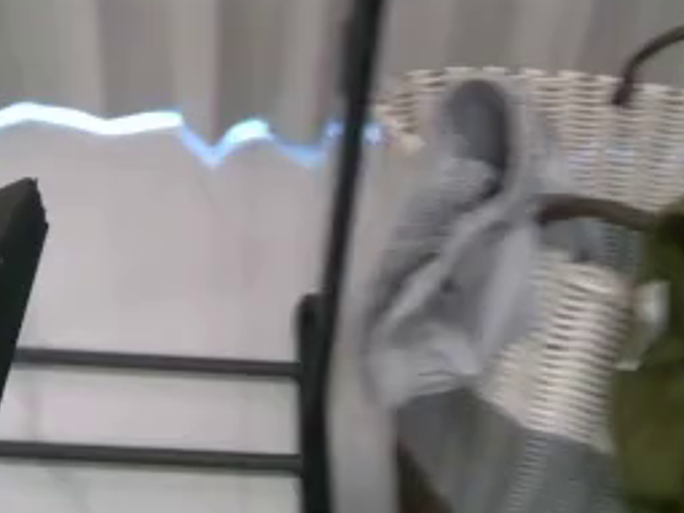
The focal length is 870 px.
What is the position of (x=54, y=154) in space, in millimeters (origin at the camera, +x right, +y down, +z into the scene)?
(-470, -167, 1394)

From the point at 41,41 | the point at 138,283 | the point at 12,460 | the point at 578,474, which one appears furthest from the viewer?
the point at 41,41

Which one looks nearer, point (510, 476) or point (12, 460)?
point (510, 476)

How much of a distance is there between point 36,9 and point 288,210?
1.721ft

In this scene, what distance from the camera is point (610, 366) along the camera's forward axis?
59.0cm

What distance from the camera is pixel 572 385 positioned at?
618 mm

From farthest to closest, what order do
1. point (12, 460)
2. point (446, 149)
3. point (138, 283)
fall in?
point (138, 283), point (12, 460), point (446, 149)

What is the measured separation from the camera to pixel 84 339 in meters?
1.09

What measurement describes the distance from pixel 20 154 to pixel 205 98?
0.32 m

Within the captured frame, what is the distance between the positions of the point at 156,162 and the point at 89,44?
0.22 m

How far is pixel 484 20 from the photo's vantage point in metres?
1.42

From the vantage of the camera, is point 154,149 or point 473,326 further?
point 154,149

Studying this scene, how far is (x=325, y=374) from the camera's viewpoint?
3.192ft

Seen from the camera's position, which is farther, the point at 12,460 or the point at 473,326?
the point at 12,460

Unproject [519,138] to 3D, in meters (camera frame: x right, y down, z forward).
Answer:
(0.104, -0.070, 0.518)

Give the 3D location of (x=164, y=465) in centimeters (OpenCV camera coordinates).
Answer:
(-19.7, 23.1, 95.7)

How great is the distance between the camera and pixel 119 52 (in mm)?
1415

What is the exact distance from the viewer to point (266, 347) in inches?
44.25

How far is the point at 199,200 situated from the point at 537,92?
67.1cm

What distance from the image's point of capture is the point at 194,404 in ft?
3.38

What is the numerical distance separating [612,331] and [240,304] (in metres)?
0.68

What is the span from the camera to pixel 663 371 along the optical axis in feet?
1.80

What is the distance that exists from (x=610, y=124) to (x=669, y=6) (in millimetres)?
697
